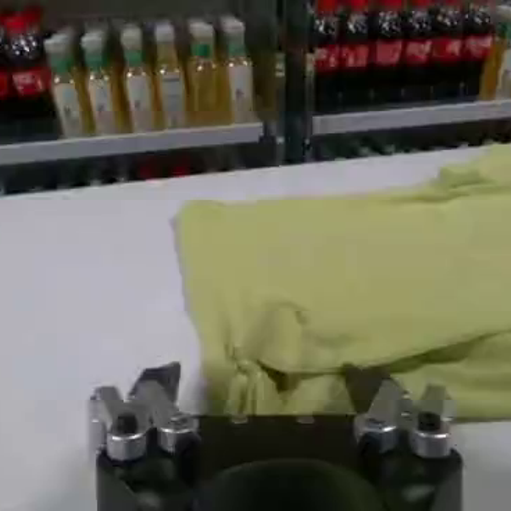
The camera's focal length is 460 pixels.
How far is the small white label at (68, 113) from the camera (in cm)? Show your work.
True span ~ 10.6 cm
Edges: (63, 84), (73, 137)
Span in pixels = sqrt((73 - 63)**2 + (137 - 84)**2) = 54 px
Depth = focal length * true span / span in pixels = 460 * 10.6 / 54 = 90.3 cm
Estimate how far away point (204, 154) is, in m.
1.193
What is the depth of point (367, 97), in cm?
105.0
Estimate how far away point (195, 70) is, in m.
0.965
